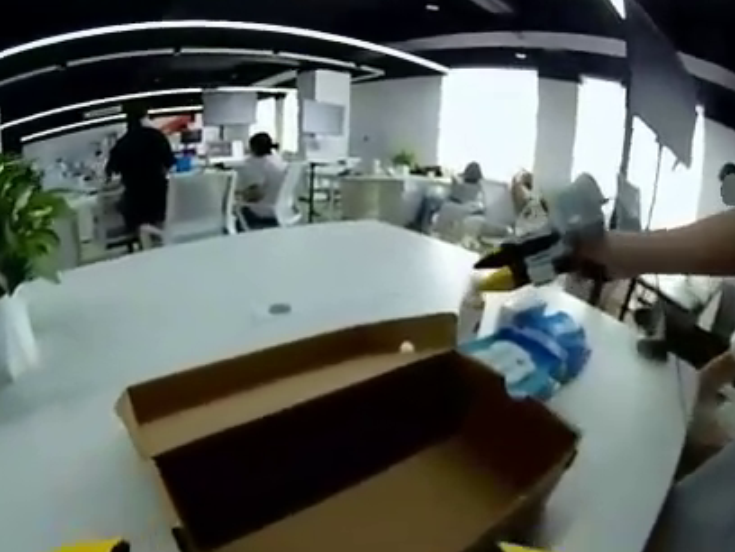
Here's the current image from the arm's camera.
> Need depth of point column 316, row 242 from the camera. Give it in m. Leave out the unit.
1.062
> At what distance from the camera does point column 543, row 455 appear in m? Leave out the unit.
0.289
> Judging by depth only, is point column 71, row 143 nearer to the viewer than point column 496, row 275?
no
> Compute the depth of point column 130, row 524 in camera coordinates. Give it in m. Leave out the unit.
0.215
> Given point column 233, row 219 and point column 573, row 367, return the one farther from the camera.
point column 233, row 219
